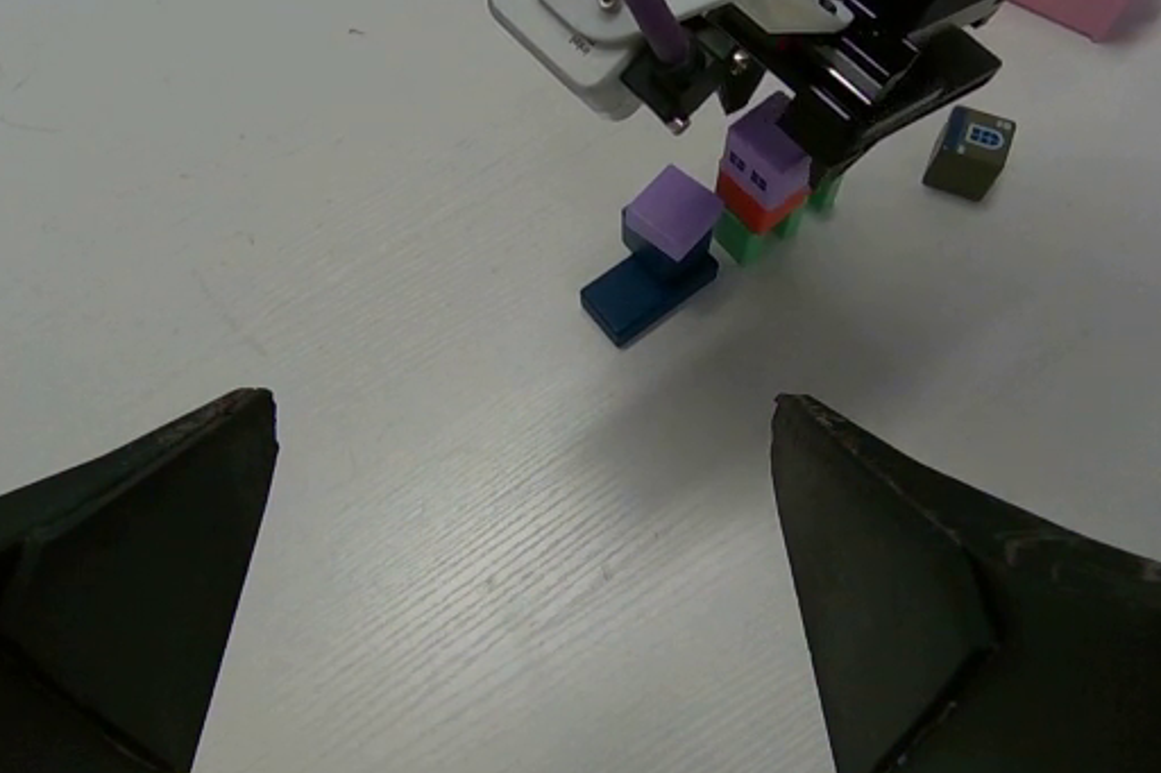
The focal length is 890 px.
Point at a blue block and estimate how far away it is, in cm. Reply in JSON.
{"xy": [624, 302], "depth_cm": 40.6}
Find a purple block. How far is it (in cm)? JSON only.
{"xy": [674, 211], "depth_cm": 37.2}
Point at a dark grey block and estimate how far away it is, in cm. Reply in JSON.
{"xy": [971, 150], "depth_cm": 40.9}
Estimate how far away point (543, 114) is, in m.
0.470
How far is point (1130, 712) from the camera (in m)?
0.056
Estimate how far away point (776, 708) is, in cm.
34.3
